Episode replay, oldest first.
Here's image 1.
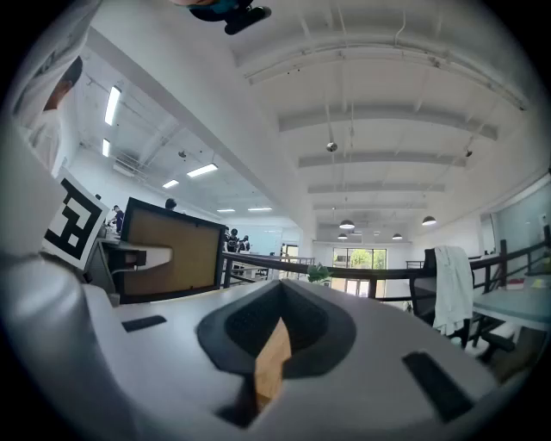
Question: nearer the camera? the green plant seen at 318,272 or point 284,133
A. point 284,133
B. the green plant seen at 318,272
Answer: B. the green plant seen at 318,272

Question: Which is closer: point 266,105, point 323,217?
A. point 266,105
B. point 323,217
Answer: A. point 266,105

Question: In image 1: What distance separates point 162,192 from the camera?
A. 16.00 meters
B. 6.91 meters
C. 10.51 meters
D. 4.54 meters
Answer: D. 4.54 meters

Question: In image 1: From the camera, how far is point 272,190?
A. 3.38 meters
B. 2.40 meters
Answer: B. 2.40 meters

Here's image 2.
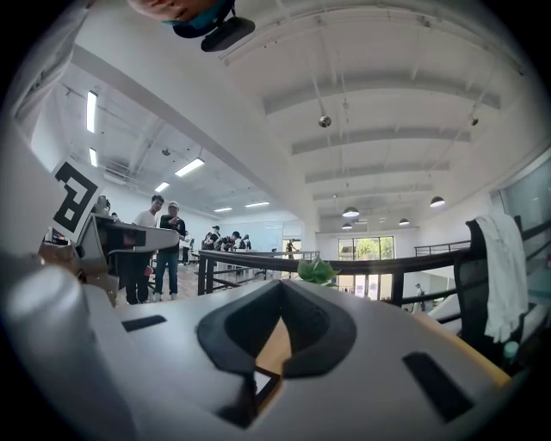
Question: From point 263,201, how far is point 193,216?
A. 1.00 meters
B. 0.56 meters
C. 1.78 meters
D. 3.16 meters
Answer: D. 3.16 meters

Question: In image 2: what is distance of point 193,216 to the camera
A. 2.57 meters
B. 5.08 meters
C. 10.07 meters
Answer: B. 5.08 meters

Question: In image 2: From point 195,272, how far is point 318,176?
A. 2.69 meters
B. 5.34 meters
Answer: B. 5.34 meters

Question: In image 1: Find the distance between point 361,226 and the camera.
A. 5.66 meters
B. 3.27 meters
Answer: A. 5.66 meters

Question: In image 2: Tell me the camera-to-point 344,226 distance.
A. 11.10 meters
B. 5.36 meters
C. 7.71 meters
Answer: B. 5.36 meters

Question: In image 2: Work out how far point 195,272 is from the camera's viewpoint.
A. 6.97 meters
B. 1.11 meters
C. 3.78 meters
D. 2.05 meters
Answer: C. 3.78 meters

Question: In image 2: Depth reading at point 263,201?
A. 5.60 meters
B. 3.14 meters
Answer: A. 5.60 meters

